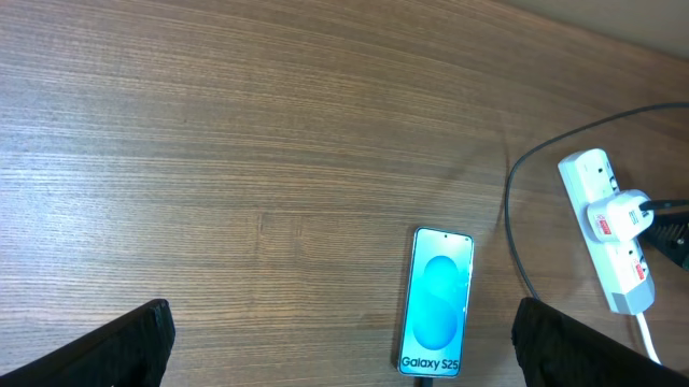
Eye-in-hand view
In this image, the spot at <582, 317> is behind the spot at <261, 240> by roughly four inches.
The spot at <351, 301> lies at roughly thirteen inches from the camera.
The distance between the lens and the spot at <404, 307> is fourteen inches.
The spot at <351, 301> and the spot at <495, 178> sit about nine inches from each other.
